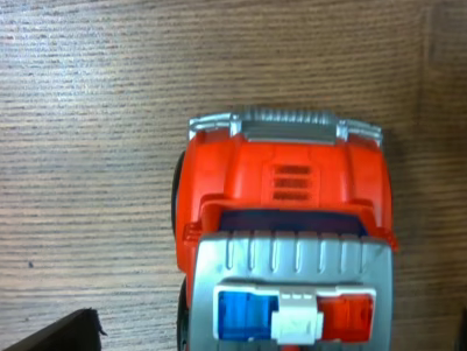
Prompt: Along the approach axis only, how far from the fingertips to the orange toy vehicle? Measure in cm.
Response: 0.7

Prompt: Which direction, up or down in its own view, must the hand go to point right at the orange toy vehicle?
Response: up

Prompt: In the left-right direction, how far is the orange toy vehicle from the fingers? Measure in cm. Count right as positive.
Response: 0.1

